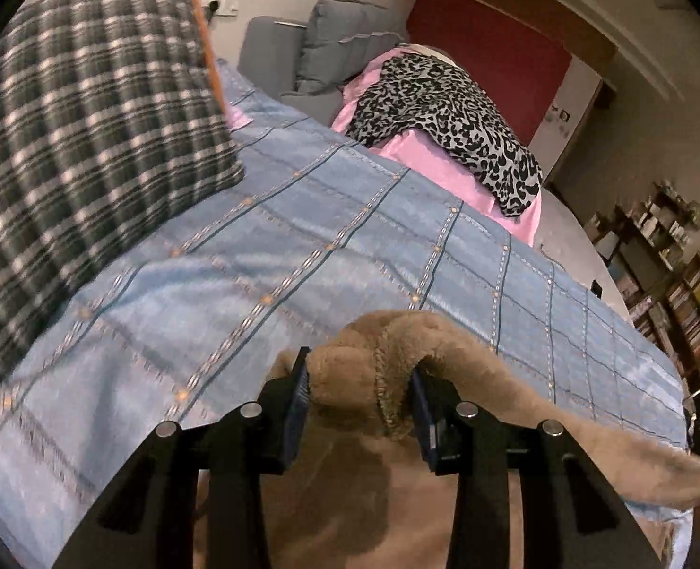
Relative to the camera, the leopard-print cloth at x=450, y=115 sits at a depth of 0.791m.
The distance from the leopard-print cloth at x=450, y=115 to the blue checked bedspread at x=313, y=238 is 0.750m.
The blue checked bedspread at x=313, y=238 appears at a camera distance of 0.362m.
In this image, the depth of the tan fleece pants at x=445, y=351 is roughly 0.120m.
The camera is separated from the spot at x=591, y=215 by 2.907m.
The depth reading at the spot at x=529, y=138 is 2.525m.
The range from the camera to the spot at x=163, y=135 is 0.231m.
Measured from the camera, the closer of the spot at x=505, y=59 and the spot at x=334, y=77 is the spot at x=334, y=77.
